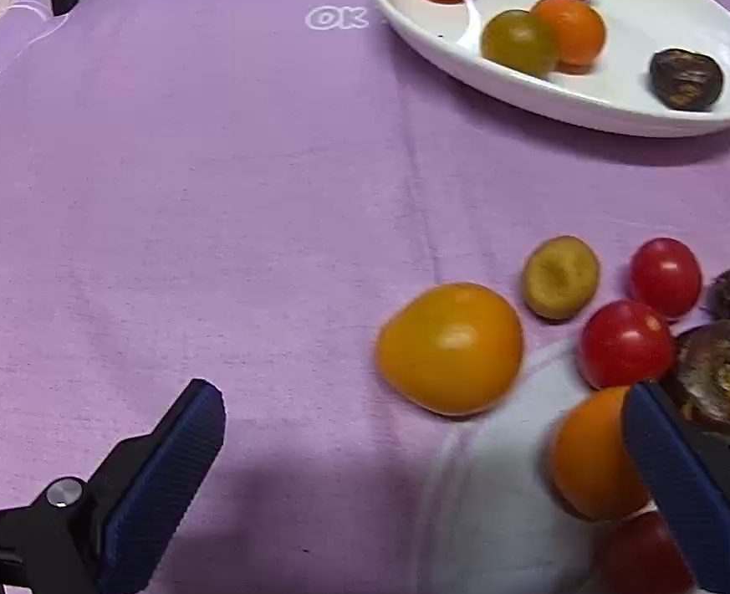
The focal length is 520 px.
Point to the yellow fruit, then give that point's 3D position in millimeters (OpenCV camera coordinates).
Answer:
(451, 349), at (22, 14, 130)

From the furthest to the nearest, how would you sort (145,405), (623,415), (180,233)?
(180,233) → (145,405) → (623,415)

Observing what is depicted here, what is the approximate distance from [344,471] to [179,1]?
32.9cm

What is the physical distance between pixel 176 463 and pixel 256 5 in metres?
0.299

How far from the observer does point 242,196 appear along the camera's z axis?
20.0cm

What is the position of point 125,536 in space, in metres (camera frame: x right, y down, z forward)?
(-0.040, 0.040, 0.072)

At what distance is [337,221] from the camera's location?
19.2 centimetres

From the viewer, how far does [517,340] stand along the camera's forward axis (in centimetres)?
13.5

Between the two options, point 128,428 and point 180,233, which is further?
point 180,233

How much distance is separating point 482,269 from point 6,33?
41.5cm

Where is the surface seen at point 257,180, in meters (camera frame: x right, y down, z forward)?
(-0.045, -0.047, 0.205)

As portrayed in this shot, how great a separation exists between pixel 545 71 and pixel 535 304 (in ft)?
0.413

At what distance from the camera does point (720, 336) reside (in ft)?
0.447

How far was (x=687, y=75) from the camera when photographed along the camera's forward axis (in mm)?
209

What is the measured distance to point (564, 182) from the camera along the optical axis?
0.665 ft

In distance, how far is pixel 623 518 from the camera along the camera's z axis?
12.8cm

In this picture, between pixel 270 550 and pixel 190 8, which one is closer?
pixel 270 550

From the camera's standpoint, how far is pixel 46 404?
0.151 metres
